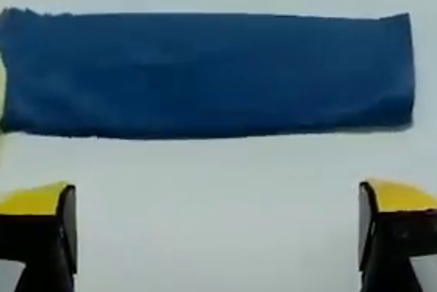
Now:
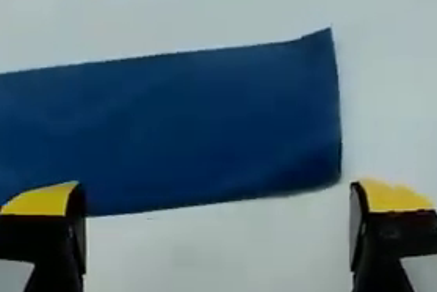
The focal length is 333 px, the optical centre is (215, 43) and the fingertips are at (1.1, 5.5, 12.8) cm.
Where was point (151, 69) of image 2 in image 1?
[236, 25]
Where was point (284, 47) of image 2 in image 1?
[364, 23]
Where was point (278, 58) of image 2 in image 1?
[357, 31]
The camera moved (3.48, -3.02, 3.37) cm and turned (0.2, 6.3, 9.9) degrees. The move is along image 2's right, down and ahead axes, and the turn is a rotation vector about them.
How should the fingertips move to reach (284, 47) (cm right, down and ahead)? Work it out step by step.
Same point in image 1: (364, 23)
Lens distortion: too large to triangulate
Depth ≈ 18.6 cm
Right of the camera = (x − centre x) × depth ÷ focal length = (284 − 215) × 18.6 ÷ 333 = 3.9 cm
Down from the camera = (y − centre y) × depth ÷ focal length = (47 − 43) × 18.6 ÷ 333 = 0.2 cm
From the fingertips = (right, down, depth) − fingertips = (3.9, 0.2, 18.6) − (1.1, 5.5, 12.8) = (2.8, -5.3, 5.8) cm
Between the fingers? no
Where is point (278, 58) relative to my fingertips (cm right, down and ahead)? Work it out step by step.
Same point in image 1: (357, 31)
Lens distortion: too large to triangulate
Depth ≈ 18.2 cm
Right of the camera = (x − centre x) × depth ÷ focal length = (278 − 215) × 18.2 ÷ 333 = 3.4 cm
Down from the camera = (y − centre y) × depth ÷ focal length = (58 − 43) × 18.2 ÷ 333 = 0.8 cm
From the fingertips = (right, down, depth) − fingertips = (3.4, 0.8, 18.2) − (1.1, 5.5, 12.8) = (2.3, -4.7, 5.4) cm
Between the fingers? no
